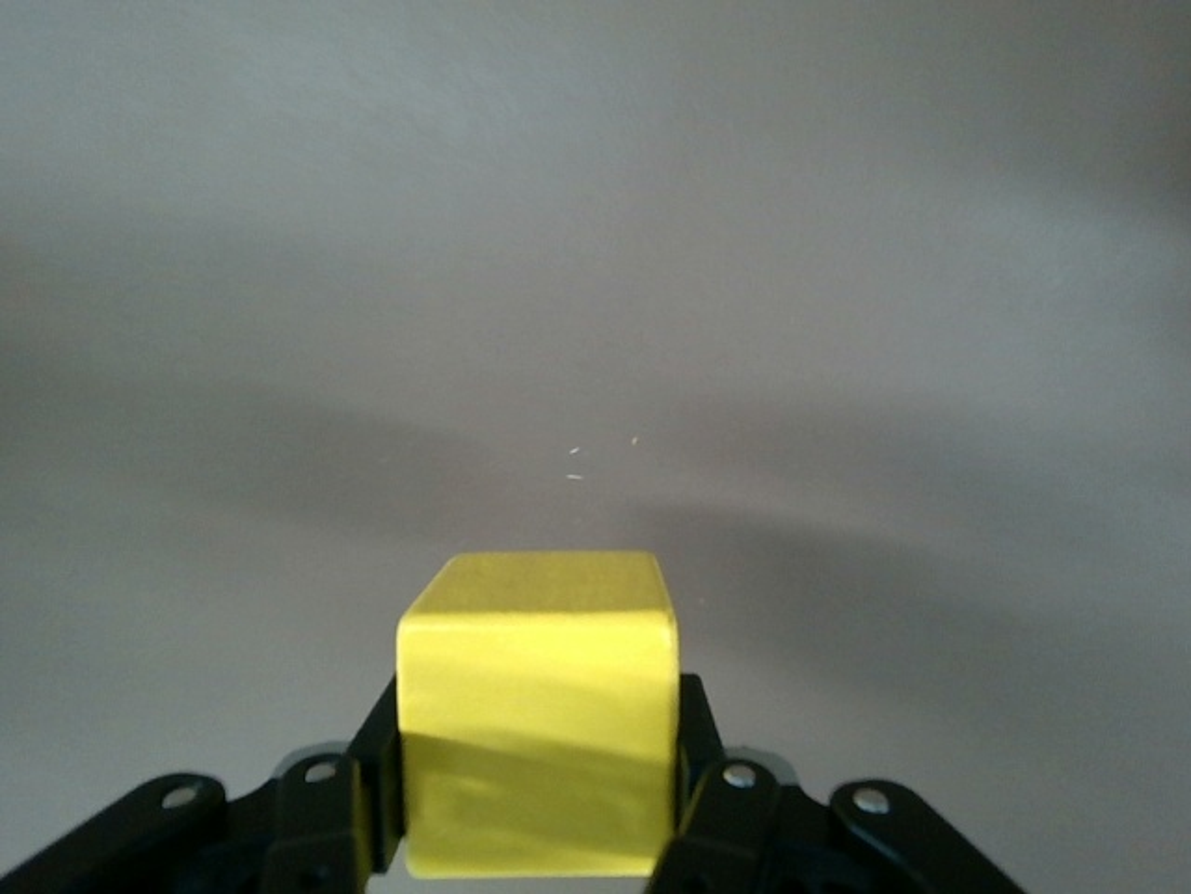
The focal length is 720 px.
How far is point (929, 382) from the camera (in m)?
0.298
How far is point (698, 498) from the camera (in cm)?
32.1
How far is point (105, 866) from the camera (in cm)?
9.3
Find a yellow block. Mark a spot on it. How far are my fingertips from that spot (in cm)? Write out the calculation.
Where the fingertips would meet: at (552, 712), depth ≈ 16.4 cm
Yellow block: at (535, 656), depth ≈ 12.4 cm
Forward = object depth - fingertip depth = 12.4 - 16.4 = -4.0 cm
Right of the fingertips ≈ 0.0 cm
Down from the fingertips ≈ -2.4 cm
Straight-line distance = √(forward² + right² + down²) = √((-4.0)² + 0.0² + (-2.4)²) = 4.7 cm
